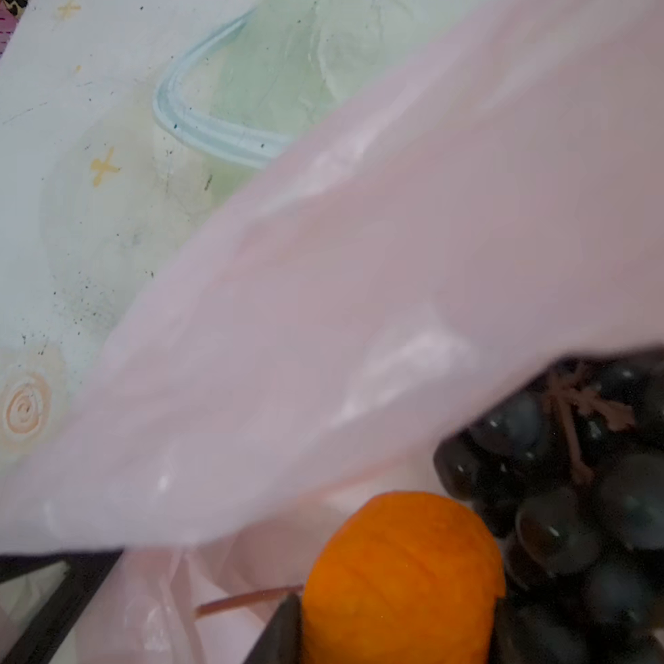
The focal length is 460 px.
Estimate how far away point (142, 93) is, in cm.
26.6
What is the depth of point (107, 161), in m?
0.263
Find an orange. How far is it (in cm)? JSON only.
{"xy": [376, 626], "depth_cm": 7.4}
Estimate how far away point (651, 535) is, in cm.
9.0
